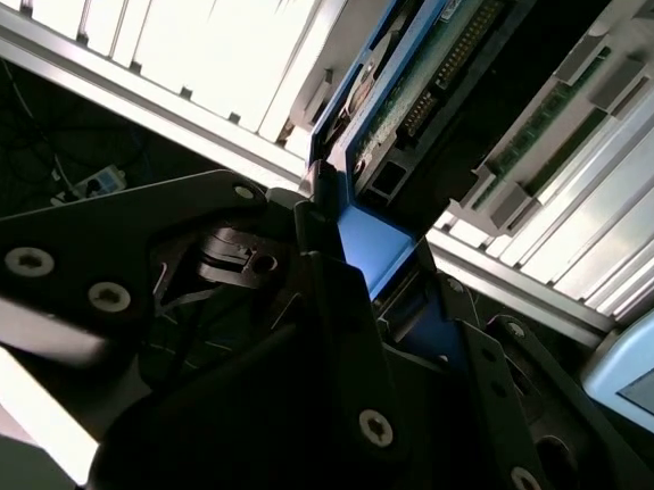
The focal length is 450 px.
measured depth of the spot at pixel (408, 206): 12.4 centimetres.
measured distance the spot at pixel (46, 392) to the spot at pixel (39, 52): 35.0 centimetres.
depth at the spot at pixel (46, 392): 6.2 centimetres.
